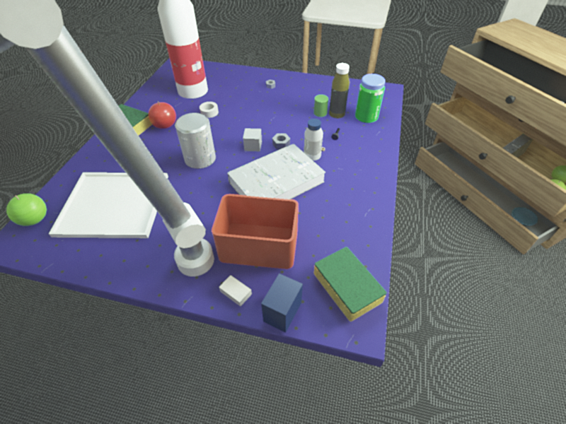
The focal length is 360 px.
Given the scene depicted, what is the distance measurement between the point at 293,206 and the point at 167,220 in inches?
9.29

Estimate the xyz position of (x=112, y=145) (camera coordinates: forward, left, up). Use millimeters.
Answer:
(428, 201, 78)

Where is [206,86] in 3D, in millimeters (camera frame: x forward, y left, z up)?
(1092, 229, 378)

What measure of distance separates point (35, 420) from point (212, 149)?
3.235 ft

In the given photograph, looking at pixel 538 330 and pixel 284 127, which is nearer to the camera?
pixel 284 127

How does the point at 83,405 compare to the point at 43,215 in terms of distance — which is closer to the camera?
the point at 43,215

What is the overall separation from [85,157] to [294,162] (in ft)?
1.702

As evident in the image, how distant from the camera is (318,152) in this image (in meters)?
0.868

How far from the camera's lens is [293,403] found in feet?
3.632

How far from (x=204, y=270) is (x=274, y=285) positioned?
0.155 metres

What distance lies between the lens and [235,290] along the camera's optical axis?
0.631 meters

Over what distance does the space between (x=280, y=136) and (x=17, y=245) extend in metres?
0.613

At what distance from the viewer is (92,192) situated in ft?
2.654

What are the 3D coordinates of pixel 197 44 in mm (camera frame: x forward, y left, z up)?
(979, 232, 452)

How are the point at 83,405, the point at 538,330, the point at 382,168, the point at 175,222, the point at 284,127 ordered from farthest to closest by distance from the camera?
the point at 538,330 → the point at 83,405 → the point at 284,127 → the point at 382,168 → the point at 175,222

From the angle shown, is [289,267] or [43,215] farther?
[43,215]

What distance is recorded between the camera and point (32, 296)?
1.352 meters

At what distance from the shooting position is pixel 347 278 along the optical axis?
2.050ft

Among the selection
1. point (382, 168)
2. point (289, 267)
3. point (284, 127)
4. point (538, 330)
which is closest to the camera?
point (289, 267)

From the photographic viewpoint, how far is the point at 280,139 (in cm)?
92.4

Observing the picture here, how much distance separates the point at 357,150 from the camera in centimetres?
90.6

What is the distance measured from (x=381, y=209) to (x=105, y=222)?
57.9 cm

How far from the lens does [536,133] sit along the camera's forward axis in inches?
52.43
